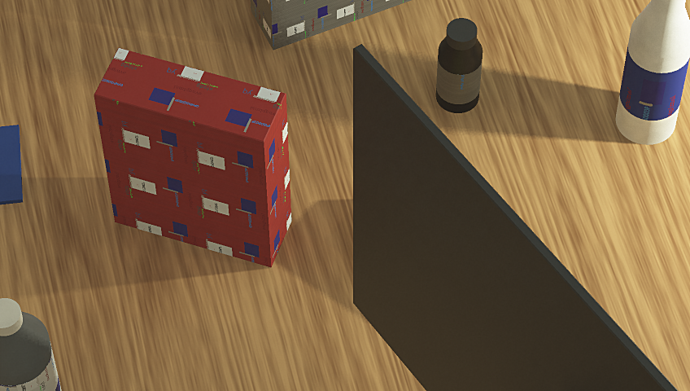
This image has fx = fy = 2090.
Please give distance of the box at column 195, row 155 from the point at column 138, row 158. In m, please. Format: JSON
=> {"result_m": 0.07}
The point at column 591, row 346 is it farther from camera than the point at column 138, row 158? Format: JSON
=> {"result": false}
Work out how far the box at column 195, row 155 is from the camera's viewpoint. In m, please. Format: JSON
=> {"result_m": 1.89}
